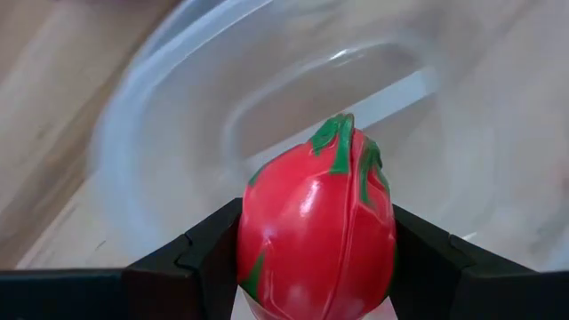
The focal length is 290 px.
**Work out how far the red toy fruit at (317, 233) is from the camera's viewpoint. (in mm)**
The camera sees the red toy fruit at (317, 233) at a depth of 70 millimetres.

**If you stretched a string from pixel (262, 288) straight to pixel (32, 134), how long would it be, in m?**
The Euclidean distance from pixel (262, 288) to pixel (32, 134) measures 0.116 metres.

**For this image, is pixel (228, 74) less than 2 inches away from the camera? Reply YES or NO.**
NO.

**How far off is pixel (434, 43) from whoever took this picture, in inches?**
Looking through the camera, pixel (434, 43) is about 4.8 inches away.

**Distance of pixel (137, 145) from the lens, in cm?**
The camera sees pixel (137, 145) at a depth of 12.4 centimetres.

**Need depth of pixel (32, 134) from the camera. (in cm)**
Seen from the camera, pixel (32, 134) lies at a depth of 11.7 centimetres.

